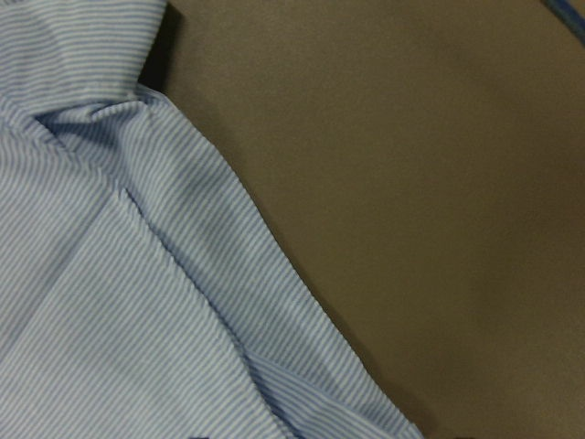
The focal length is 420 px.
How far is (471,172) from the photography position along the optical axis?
16.4 cm

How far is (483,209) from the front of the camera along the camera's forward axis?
0.164 m

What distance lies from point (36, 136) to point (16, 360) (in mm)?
98

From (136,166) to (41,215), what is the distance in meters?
0.048

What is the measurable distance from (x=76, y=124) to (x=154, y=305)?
0.270ft

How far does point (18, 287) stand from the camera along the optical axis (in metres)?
0.181

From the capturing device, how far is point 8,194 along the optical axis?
0.181 m

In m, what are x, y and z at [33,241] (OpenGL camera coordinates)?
(-0.110, -0.010, -0.178)

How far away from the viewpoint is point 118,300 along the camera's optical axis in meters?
0.175

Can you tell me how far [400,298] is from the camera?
0.556 feet

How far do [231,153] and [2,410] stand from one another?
0.154 meters

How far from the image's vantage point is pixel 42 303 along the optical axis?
18.0 cm

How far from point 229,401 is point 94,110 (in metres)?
0.126

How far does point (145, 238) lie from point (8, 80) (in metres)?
0.090

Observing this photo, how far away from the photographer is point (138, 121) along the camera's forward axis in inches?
6.50

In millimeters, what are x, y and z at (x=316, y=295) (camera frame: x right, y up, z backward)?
(9, -32, -174)

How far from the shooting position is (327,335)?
0.170 metres

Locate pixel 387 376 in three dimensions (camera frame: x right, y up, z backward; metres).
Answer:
(0.038, -0.064, -0.172)
